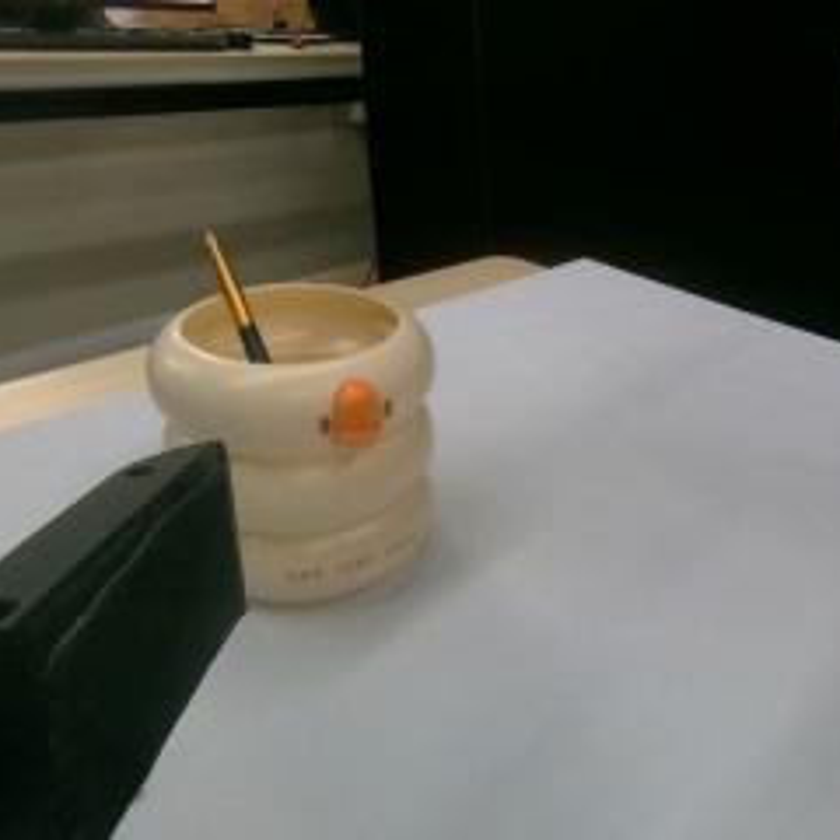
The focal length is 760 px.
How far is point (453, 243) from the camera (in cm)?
156.1
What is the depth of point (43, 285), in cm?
140.9
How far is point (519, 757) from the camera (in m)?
0.237
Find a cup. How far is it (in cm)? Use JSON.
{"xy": [316, 418], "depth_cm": 24.5}
